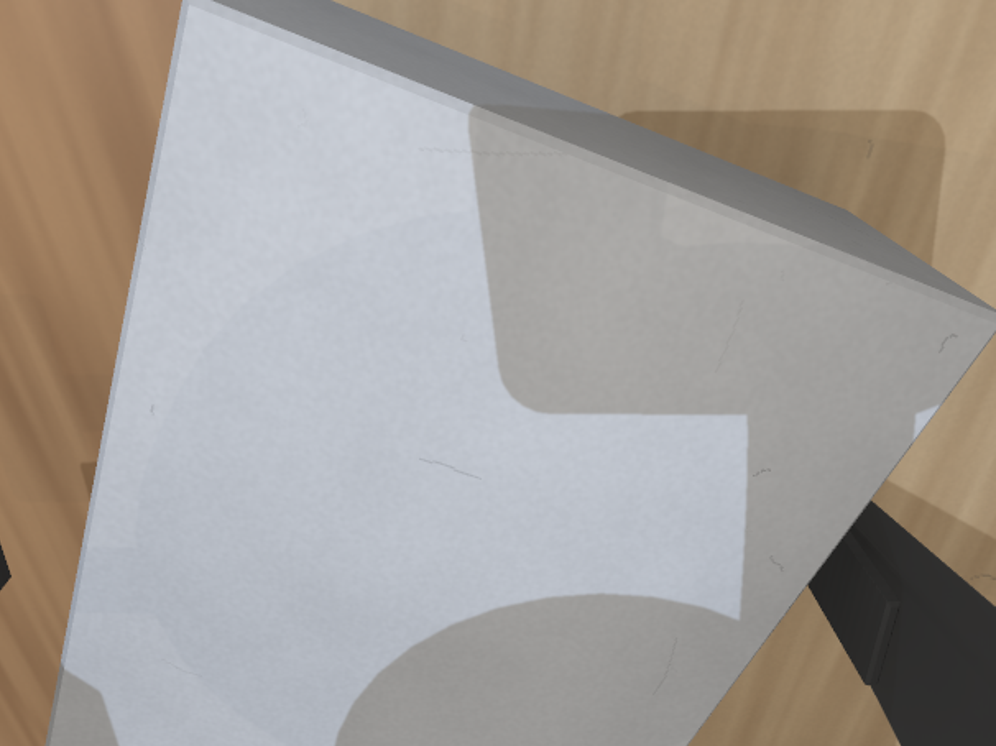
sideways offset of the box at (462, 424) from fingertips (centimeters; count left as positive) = -0.8
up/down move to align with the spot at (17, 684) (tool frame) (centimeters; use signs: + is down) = +5.5
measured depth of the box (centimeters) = 8.0
